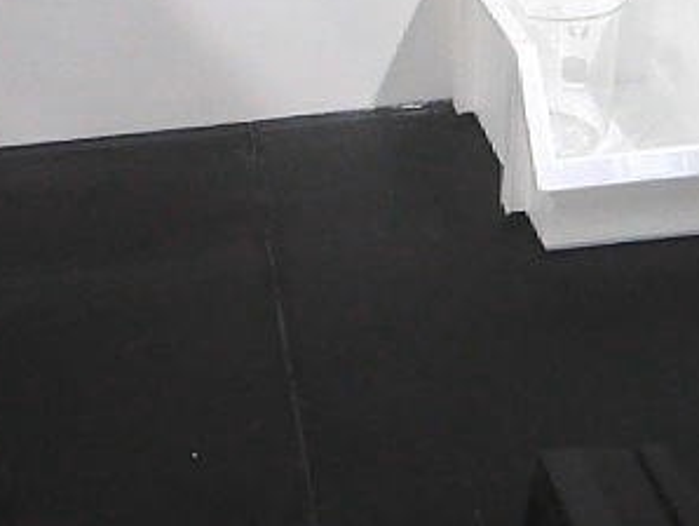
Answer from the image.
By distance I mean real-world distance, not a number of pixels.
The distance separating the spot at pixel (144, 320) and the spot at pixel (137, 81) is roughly 23.3 cm.
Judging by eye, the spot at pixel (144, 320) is 62.4 cm from the camera.
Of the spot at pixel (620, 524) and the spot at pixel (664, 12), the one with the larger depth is the spot at pixel (664, 12).
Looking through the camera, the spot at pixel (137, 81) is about 79.1 cm away.
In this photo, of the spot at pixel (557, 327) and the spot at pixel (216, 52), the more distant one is the spot at pixel (216, 52).
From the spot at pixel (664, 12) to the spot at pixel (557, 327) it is 26.6 cm.
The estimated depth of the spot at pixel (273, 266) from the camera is 66.2 cm.
